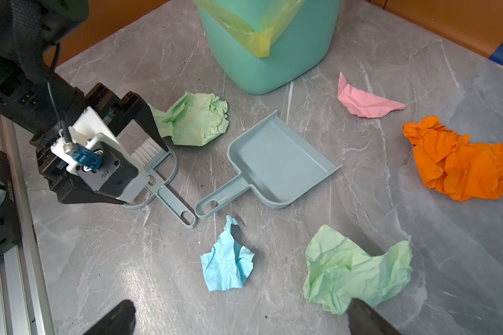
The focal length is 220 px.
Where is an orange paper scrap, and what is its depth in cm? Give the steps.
Pixel: (464, 169)
Opposite edges: (446, 194), (469, 134)
Size in the image = sqrt((469 - 446)**2 + (194 - 134)**2) = 64 px
Physical size ~ 7.9 cm
Depth = focal length * physical size / size in the image = 220 * 7.9 / 64 = 27.2 cm
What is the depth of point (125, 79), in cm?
44.6
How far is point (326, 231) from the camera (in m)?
0.207
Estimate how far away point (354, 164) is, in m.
0.297
